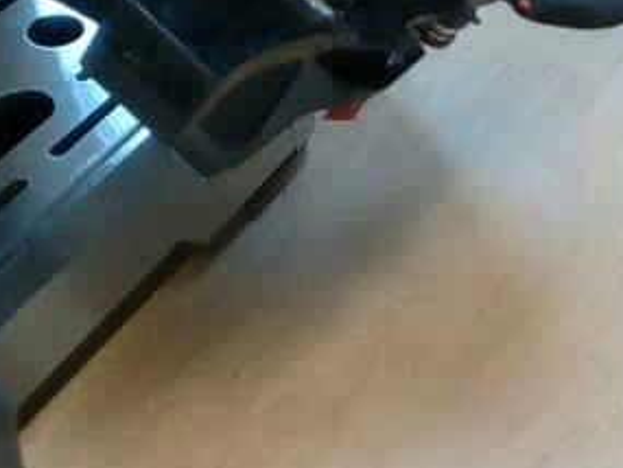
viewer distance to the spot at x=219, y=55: 262 mm.
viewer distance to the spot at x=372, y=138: 499 mm.
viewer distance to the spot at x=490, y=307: 439 mm.
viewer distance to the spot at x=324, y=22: 262 mm.
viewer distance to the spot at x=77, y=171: 398 mm.
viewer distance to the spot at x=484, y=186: 480 mm.
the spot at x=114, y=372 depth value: 418 mm.
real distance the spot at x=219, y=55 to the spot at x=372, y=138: 241 mm.
